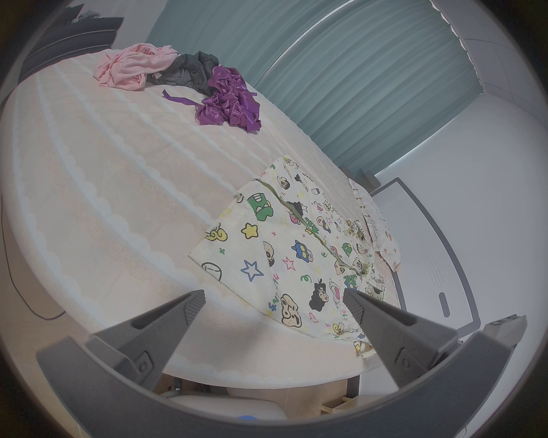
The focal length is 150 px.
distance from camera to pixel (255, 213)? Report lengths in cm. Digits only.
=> 23.9
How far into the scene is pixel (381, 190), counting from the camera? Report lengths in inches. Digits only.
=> 52.0
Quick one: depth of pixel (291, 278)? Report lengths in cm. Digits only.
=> 21.4
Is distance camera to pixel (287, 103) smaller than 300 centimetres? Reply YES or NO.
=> YES
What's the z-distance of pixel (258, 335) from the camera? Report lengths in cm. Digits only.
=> 14.0
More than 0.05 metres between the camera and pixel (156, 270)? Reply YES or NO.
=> YES
